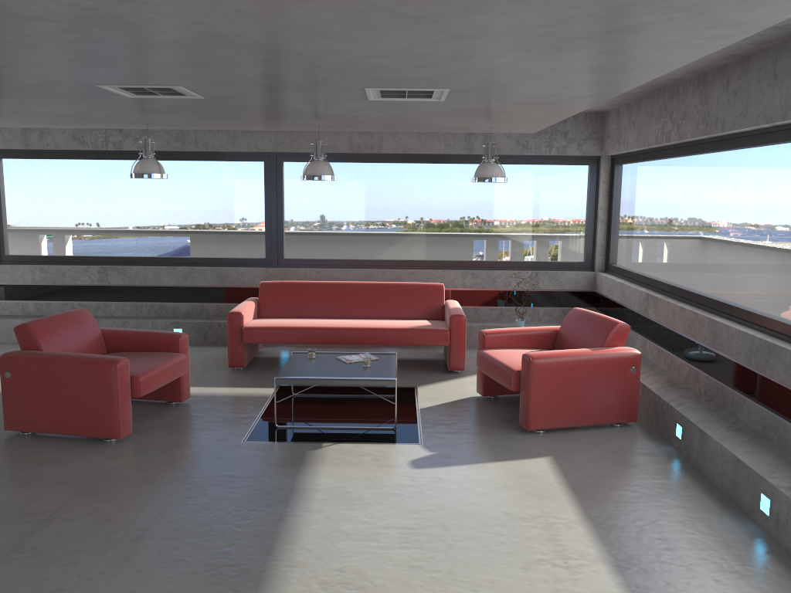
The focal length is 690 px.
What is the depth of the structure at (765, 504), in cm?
406.1
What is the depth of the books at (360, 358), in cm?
637.9
